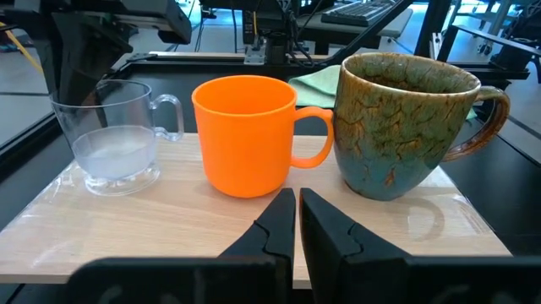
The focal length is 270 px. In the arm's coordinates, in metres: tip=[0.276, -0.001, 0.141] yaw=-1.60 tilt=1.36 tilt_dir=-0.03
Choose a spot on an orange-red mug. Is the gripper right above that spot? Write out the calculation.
Orange-red mug: pixel (245, 135)
Going straight down, the gripper lands: below the picture
Offset right in the picture ≈ -0.030 m
Offset up in the picture ≈ 0.095 m
Picture right, in the arm's axes = (cos(yaw), sin(yaw)) = (cos(-1.60), sin(-1.60)) = (-0.029, -1.000)
Picture up, in the arm's axes = (-sin(yaw), cos(yaw)) = (1.000, -0.029)
Move = offset right × picture right + offset up × picture up = -0.030 × (-0.029, -1.000) + 0.095 × (1.000, -0.029) = (0.096, 0.027) m
New position = tip + move = (0.276, -0.001) + (0.096, 0.027) = (0.372, 0.026) m
Length of the move = √(0.096² + 0.027²) = 0.100 m
Lined up (within 0.02 m)? 0.100 ≥ 0.02, so no
